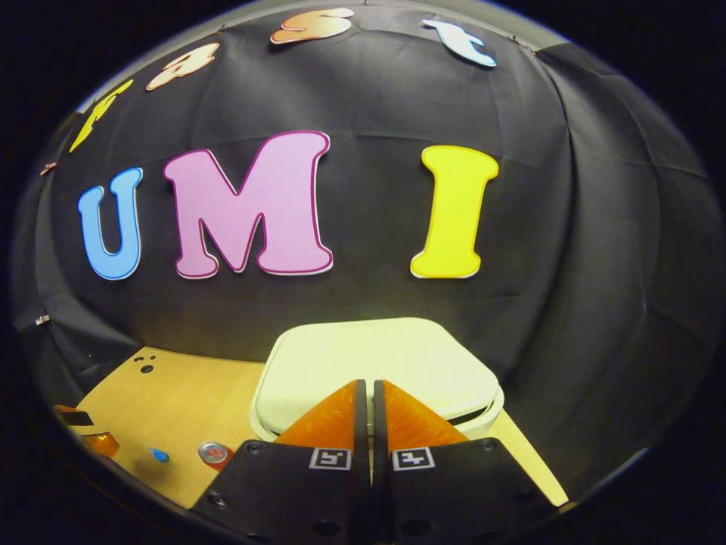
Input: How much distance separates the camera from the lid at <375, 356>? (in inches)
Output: 8.7 in
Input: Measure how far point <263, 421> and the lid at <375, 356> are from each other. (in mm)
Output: 127 mm
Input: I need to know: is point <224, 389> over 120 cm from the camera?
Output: nope
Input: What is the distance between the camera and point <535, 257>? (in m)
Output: 0.497 m
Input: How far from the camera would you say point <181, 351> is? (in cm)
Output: 59.0 cm
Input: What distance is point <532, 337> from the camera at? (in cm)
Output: 57.2 cm
